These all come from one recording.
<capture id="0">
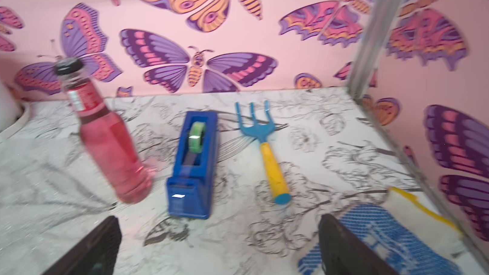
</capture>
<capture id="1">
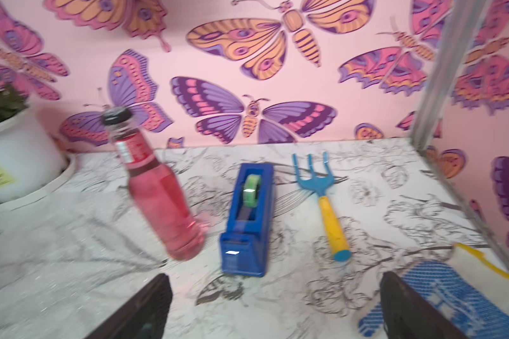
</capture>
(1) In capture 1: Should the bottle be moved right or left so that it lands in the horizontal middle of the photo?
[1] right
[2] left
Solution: [1] right
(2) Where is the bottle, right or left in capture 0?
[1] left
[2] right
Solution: [1] left
